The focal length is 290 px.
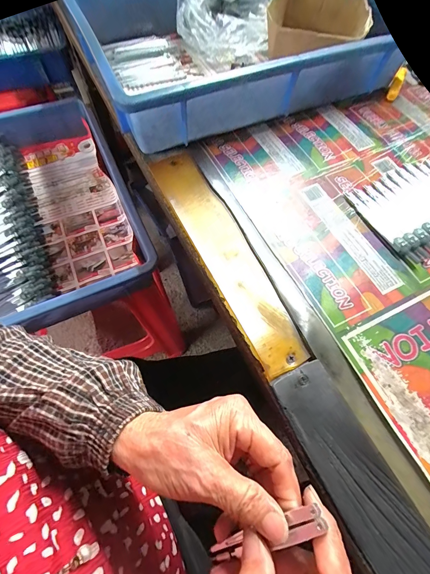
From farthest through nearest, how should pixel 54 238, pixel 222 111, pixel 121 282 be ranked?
pixel 54 238
pixel 121 282
pixel 222 111

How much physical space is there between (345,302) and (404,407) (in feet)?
0.326

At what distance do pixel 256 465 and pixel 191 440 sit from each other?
0.068 metres

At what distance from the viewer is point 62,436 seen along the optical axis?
198 mm

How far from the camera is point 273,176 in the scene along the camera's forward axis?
0.358m

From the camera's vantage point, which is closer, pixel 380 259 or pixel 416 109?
pixel 380 259

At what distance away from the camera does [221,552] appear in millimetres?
193

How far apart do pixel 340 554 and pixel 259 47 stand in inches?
24.01

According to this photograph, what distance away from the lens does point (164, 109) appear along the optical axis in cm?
31.1

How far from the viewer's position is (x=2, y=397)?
0.710ft

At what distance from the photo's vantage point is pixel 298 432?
8.90 inches

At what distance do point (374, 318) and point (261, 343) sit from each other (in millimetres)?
113

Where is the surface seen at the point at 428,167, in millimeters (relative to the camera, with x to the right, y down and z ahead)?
(272, -153, 368)

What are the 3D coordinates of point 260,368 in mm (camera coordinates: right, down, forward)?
(41, 74, 259)

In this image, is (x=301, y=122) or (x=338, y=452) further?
(x=301, y=122)

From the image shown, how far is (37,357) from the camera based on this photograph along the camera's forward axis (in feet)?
0.799

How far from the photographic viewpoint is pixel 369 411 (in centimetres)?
24.0

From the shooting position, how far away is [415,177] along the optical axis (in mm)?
361

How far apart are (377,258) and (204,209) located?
0.643ft

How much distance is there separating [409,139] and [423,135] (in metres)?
0.025

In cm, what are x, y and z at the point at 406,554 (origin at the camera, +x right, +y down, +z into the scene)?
(13.0, 18.2, 19.6)

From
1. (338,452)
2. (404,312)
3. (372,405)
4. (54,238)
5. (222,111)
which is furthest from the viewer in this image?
(54,238)
